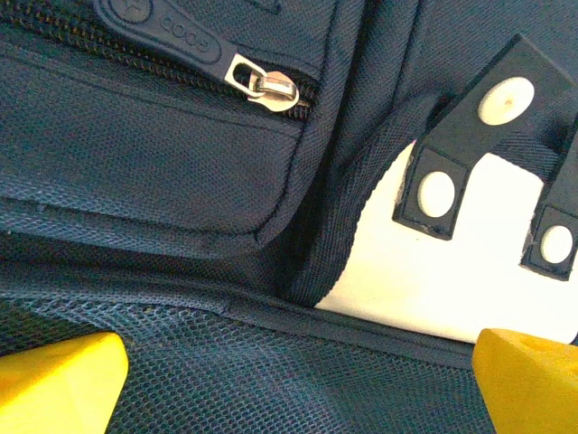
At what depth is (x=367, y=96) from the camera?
0.342 ft

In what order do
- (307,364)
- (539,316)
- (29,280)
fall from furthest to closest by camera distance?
(539,316) > (307,364) > (29,280)

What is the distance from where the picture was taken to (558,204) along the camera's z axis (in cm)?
13.2

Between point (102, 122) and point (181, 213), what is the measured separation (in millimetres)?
27

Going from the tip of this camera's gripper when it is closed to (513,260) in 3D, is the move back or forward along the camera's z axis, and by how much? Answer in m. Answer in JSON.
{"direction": "forward", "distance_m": 0.037}

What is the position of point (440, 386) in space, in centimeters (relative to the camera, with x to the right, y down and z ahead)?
(5.1, 5.8, 11.9)

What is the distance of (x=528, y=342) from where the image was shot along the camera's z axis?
0.080 meters

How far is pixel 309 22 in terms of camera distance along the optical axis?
0.320ft

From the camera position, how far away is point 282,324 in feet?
0.315

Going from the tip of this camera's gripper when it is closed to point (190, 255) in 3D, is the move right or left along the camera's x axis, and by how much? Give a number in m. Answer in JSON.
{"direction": "left", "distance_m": 0.027}

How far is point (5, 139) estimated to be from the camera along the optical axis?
0.073 m

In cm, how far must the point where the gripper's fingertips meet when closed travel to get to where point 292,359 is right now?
0.9

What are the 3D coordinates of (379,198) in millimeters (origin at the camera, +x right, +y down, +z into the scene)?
(27, -5, 107)

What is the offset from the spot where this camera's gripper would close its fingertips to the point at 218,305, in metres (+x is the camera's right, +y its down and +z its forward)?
(-0.020, -0.012, -0.004)

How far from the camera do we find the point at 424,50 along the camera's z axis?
111 millimetres

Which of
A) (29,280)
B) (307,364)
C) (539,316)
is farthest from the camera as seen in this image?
(539,316)

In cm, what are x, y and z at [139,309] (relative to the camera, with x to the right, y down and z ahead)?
(-3.6, 2.3, 8.4)

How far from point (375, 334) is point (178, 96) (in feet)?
0.286

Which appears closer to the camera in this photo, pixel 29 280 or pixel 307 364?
pixel 29 280

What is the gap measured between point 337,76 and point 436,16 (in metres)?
0.043

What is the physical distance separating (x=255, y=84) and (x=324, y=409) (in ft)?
0.320

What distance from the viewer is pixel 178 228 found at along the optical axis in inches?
3.43

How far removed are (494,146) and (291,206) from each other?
0.225ft

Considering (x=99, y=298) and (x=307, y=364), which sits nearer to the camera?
(x=99, y=298)

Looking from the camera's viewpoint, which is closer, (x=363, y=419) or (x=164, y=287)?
(x=164, y=287)

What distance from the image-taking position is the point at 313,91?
0.325 ft
